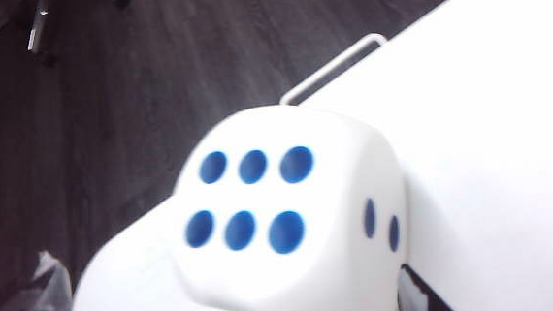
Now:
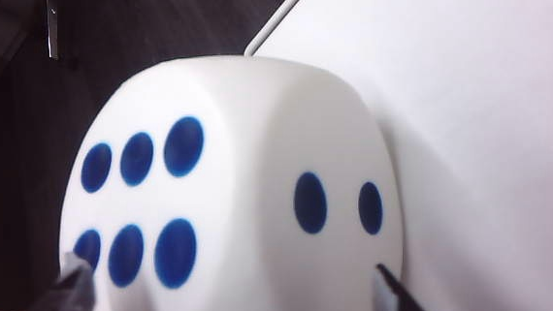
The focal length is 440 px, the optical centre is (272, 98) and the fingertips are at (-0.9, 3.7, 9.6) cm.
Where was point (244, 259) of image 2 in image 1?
[337, 244]
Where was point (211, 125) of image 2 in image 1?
[319, 155]
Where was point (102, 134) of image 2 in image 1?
[218, 145]
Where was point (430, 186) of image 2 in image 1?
[432, 227]
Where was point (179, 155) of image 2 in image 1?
[294, 170]
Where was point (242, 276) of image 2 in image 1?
[335, 254]
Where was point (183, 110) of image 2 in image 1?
[296, 142]
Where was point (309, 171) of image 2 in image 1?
[370, 197]
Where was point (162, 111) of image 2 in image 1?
[276, 139]
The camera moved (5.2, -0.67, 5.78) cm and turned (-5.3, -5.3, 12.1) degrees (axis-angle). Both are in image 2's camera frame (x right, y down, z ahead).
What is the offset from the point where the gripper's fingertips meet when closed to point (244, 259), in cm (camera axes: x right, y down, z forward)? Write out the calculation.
Same point in image 1: (337, 244)
Lens distortion: small
Without the rotation = (337, 244) rotated by (5.3, 5.3, -12.1) degrees = (402, 182)
Disparity in x = 402 - 244 = 158 px
Pixels from centre = 402 - 272 = 130 px
Depth = (focal length · move right - pixels from centre · move ahead) / disparity = (440 · 5.2 - 130 · 5.78) / 158 = (2288 - 751.4) / 158 = 1536.6 / 158 = 9.7 cm
Right of the camera = (x - centre x) · depth / focal length = (244 - 272) · 9.7 / 440 = -0.6 cm
Down from the camera = (y - centre y) · depth / focal length = (259 - 98) · 9.7 / 440 = 3.5 cm
Offset = (right, down, depth) - fingertips = (-0.6, 3.5, 9.7) - (-0.9, 3.7, 9.6) = (0.3, -0.2, 0.1) cm
Is that point where the fingertips would close? yes
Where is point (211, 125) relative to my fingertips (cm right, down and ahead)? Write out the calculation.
Same point in image 1: (319, 155)
Lens distortion: small
Without the rotation = (319, 155) rotated by (5.3, 5.3, -12.1) degrees = (367, 99)
Disparity in x = 367 - 211 = 156 px
Pixels from centre = 367 - 272 = 95 px
Depth = (focal length · move right - pixels from centre · move ahead) / disparity = (440 · 5.2 - 95 · 5.78) / 156 = (2288 - 549.1) / 156 = 1738.9 / 156 = 11.1 cm
Right of the camera = (x - centre x) · depth / focal length = (211 - 272) · 11.1 / 440 = -1.5 cm
Down from the camera = (y - centre y) · depth / focal length = (125 - 98) · 11.1 / 440 = 0.7 cm
Offset = (right, down, depth) - fingertips = (-1.5, 0.7, 11.1) - (-0.9, 3.7, 9.6) = (-0.6, -3.0, 1.5) cm
Is that point where the fingertips would close? no
